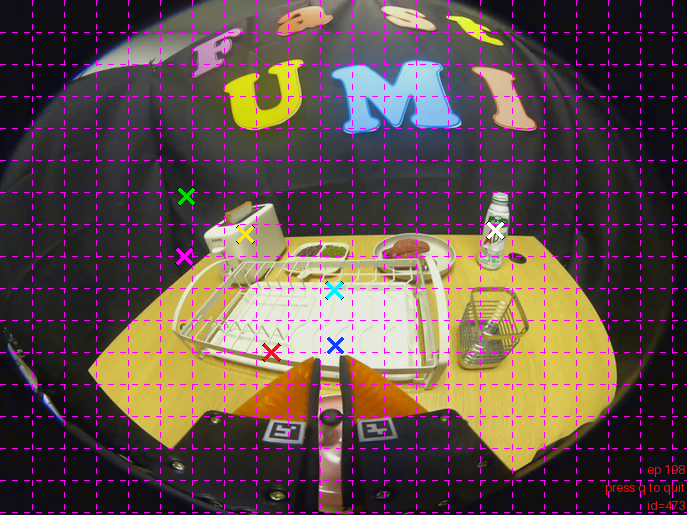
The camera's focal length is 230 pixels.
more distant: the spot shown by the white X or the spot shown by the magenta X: the spot shown by the magenta X
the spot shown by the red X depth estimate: 0.344 metres
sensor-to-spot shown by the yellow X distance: 0.521 metres
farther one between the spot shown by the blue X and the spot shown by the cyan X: the spot shown by the cyan X
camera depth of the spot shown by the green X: 0.813 metres
